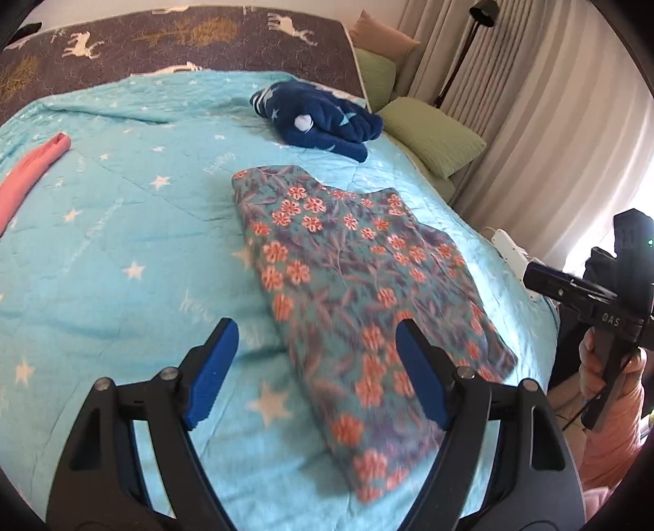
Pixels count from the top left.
**Question:** I'd like the distance from the camera to the turquoise star quilt at 122,228. Use mm. Roughly is fine.
**Answer:** approx. 188 millimetres

**Question:** How much extra distance from the camera does the folded navy star-print fleece at 322,119 have compared with the spot at pixel 249,188? Use mm. Roughly is fine.
**Answer:** approx. 139 millimetres

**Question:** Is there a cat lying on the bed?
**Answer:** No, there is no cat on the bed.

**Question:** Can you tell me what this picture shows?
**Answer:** A gripper's black jaws with blue pads reach over a bed with a light blue star-patterned cover, where a floral cloth and a bundled navy fabric are lying, while a hand holds another black device at the right.

